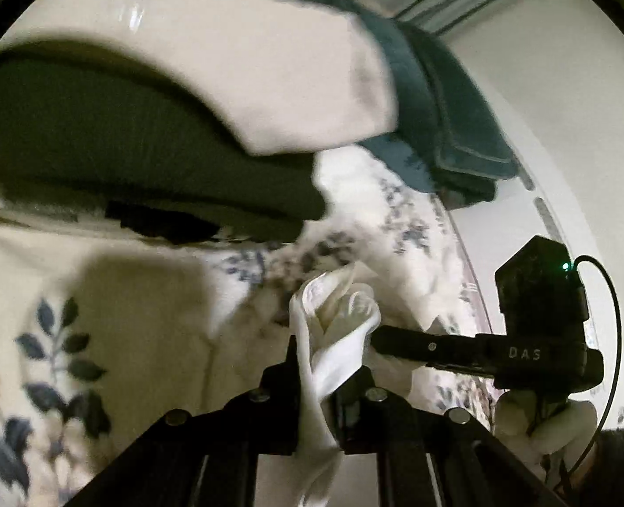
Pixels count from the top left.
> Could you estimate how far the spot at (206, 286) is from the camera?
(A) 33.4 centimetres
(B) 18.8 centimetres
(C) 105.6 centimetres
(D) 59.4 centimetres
B
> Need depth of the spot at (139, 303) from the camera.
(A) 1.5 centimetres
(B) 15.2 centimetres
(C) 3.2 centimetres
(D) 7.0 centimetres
B
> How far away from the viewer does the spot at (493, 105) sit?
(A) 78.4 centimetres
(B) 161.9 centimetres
A
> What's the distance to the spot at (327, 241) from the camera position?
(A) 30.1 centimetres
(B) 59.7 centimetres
A
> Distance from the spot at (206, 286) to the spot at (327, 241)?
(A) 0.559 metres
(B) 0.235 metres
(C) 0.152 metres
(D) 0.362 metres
C
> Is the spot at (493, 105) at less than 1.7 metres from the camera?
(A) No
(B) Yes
B
